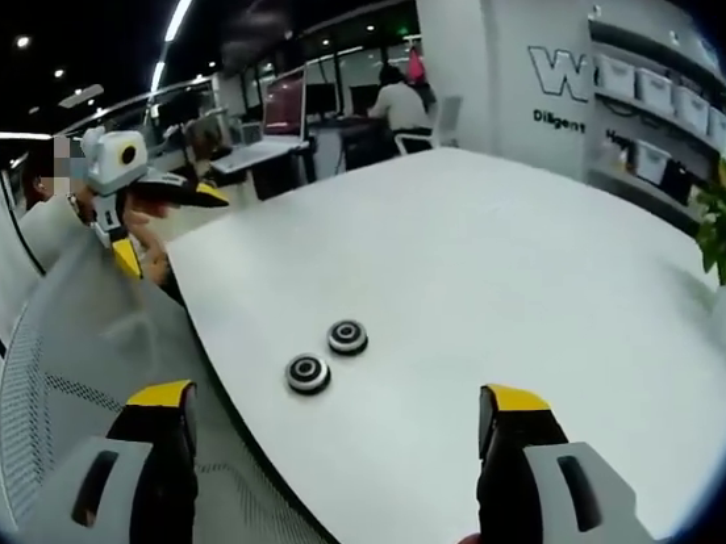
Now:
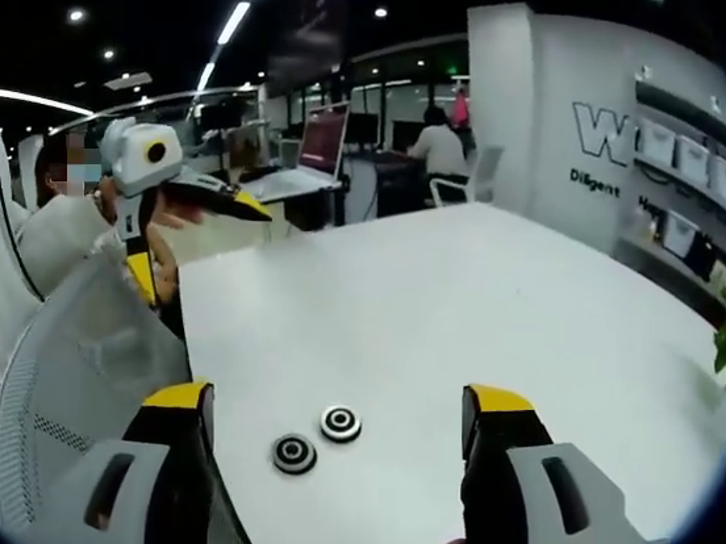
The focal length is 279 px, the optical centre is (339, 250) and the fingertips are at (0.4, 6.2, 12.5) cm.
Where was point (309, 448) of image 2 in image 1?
[322, 364]
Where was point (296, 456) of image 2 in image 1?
[310, 373]
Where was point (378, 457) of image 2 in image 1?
[389, 376]
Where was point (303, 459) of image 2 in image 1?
[317, 376]
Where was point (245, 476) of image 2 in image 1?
[261, 406]
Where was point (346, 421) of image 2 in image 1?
[352, 332]
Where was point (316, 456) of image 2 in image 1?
[329, 371]
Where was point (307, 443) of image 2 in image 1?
[319, 359]
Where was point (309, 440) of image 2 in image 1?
[320, 357]
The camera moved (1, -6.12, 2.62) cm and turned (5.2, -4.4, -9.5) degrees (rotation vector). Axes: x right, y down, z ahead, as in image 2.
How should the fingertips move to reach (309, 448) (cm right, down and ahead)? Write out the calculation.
Match in image 1: (322, 364)
Lens distortion: too large to triangulate
Depth ≈ 22.0 cm
Right of the camera ≈ -2.8 cm
Down from the camera ≈ 19.3 cm
Offset = (right, down, depth) - fingertips = (-2.8, 19.3, 22.0) - (0.4, 6.2, 12.5) = (-3.2, 13.1, 9.5) cm
Is that point where the fingertips would close? no
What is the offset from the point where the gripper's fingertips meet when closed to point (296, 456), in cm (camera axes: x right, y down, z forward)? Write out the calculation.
Match in image 1: (310, 373)
Lens distortion: too large to triangulate
Depth ≈ 20.9 cm
Right of the camera ≈ -4.0 cm
Down from the camera ≈ 19.5 cm
Offset = (right, down, depth) - fingertips = (-4.0, 19.5, 20.9) - (0.4, 6.2, 12.5) = (-4.4, 13.3, 8.4) cm
Is that point where the fingertips would close? no
